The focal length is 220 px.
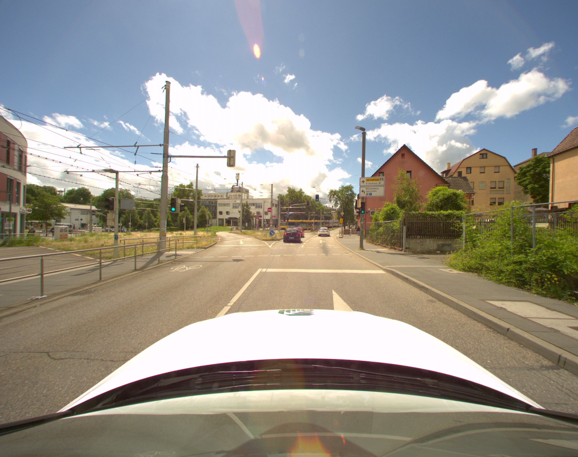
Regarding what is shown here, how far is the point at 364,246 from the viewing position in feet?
55.9

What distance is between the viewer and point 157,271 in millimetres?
7688

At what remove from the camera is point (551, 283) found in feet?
15.1

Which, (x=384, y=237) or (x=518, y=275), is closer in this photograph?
(x=518, y=275)

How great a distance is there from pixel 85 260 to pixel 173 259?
4204mm

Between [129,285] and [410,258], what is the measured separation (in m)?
11.1

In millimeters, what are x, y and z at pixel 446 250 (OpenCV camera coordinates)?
(9022, 1350, 12746)

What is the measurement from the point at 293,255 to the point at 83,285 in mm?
8248

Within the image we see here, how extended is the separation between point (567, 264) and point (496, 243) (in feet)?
6.51

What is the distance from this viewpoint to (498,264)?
5762 millimetres

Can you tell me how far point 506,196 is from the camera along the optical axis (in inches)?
1601

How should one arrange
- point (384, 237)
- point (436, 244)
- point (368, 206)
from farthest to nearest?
point (368, 206), point (384, 237), point (436, 244)

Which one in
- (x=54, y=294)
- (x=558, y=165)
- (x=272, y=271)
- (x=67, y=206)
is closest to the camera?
(x=54, y=294)

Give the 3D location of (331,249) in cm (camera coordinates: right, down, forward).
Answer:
(266, 153, 1500)

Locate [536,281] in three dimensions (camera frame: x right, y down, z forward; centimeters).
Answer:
(543, 118, 482)

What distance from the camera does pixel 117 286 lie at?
5.74 meters

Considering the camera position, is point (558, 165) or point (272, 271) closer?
point (272, 271)

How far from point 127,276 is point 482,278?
10.5 m

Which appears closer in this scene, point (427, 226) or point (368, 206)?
point (427, 226)

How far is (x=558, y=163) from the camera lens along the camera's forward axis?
29.2m

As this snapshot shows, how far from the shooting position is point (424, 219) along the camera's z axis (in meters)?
13.0

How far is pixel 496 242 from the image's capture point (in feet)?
20.2

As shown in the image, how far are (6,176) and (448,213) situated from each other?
41.5m
